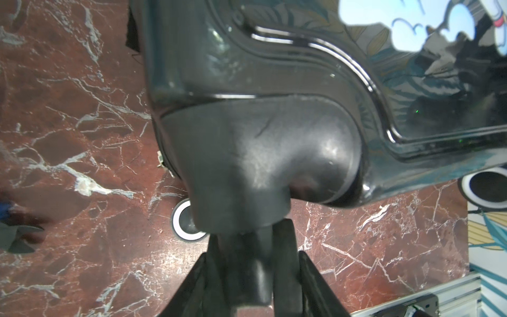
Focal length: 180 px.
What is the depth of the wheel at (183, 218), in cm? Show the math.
True size ≈ 5.6 cm
Endpoints: (176, 205), (195, 241)
Apparent size = √((195 - 176)² + (241 - 205)²) = 41 px
Depth = focal length · true size / apparent size = 180 · 5.6 / 41 = 24.6 cm
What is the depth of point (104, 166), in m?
0.23
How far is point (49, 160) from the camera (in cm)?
21.6
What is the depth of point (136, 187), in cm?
24.5
